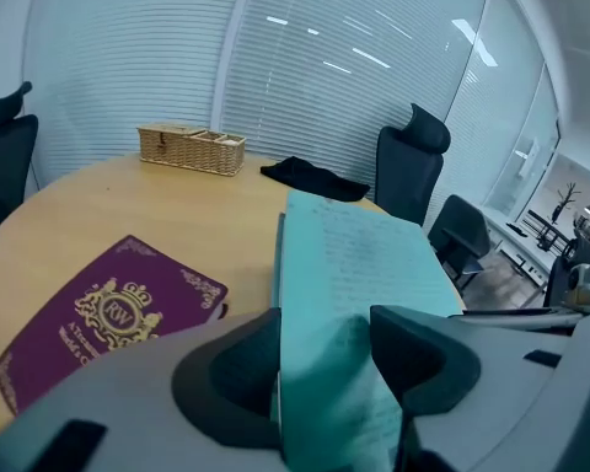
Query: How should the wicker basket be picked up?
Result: Gently, gripping its rigid sides
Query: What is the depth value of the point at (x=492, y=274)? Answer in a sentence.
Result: The camera is 171.6 cm from the point at (x=492, y=274).
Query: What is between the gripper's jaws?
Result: A teal book or sheaf of paper
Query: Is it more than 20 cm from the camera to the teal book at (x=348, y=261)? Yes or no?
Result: no
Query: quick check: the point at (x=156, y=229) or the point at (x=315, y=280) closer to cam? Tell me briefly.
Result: Going with the point at (x=315, y=280).
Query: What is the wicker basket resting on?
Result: The wicker basket is on the wooden table.
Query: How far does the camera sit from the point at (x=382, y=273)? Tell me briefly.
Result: 11.6 cm from the camera.
